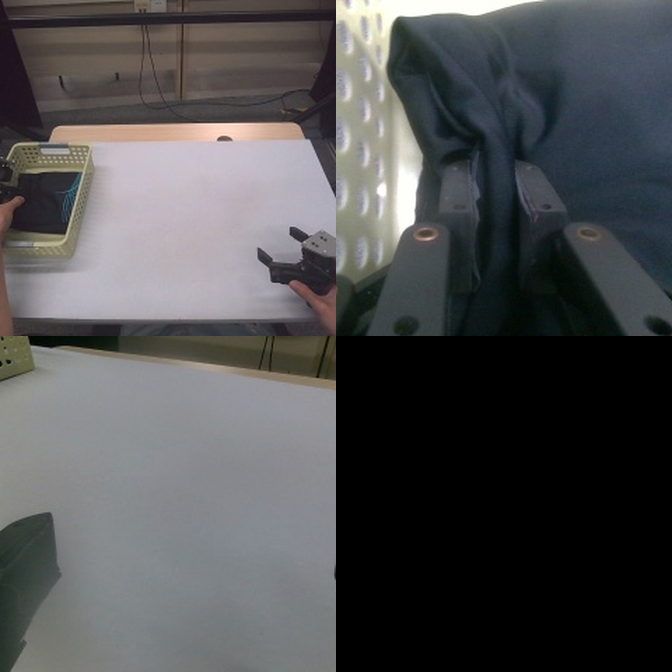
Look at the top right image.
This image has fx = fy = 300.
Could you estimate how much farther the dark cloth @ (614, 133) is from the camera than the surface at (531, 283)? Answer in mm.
56 millimetres.
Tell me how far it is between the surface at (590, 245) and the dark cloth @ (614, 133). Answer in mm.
78 millimetres.
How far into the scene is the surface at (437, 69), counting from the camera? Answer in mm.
100 millimetres.
